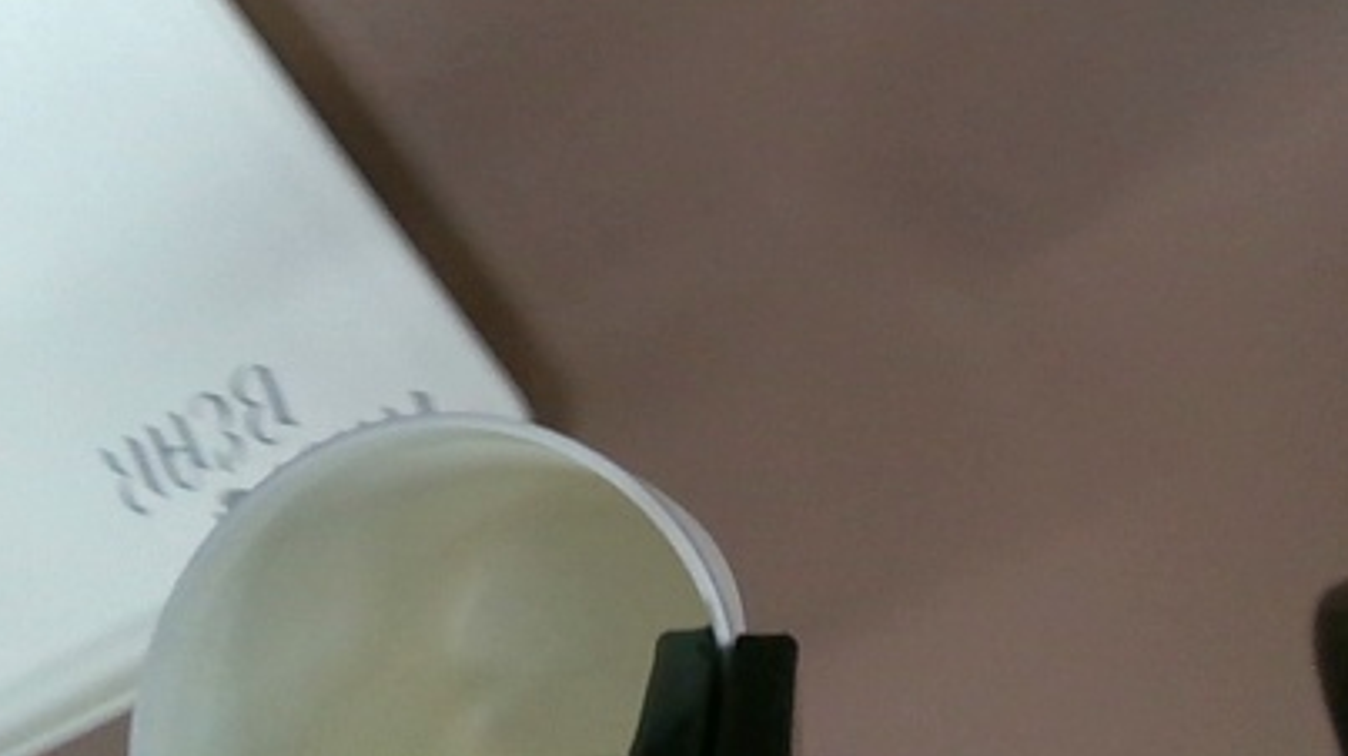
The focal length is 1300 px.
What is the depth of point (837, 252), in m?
0.35
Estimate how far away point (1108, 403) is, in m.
0.36
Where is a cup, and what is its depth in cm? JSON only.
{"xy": [413, 627], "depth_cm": 20.5}
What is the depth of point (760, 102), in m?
0.33
